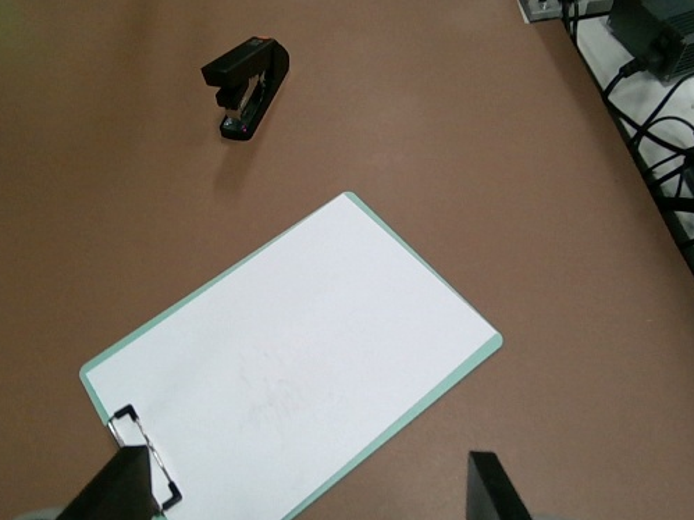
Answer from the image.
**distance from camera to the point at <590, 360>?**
43.8 centimetres

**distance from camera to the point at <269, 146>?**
60.5 centimetres

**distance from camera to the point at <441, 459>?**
40.8 centimetres

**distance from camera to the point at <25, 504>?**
42.2 centimetres

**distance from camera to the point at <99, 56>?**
73.0 centimetres

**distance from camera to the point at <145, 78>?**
69.4 centimetres

